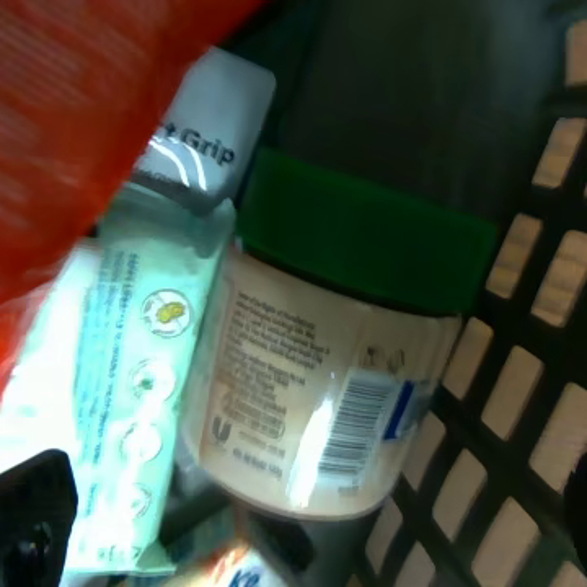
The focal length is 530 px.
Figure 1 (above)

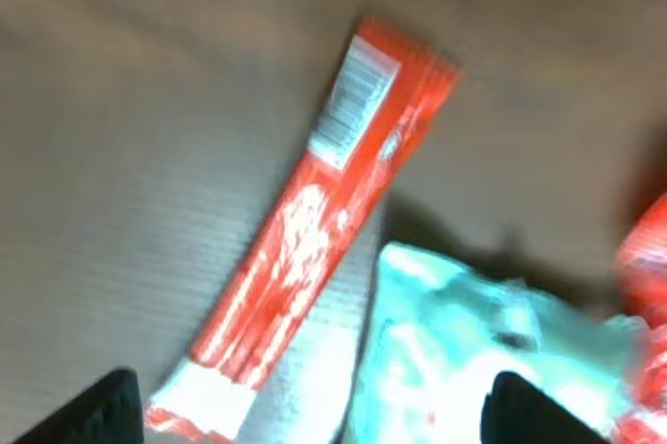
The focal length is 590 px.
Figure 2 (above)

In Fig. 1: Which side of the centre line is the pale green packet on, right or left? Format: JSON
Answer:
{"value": "left"}
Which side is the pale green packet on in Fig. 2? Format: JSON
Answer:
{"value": "right"}
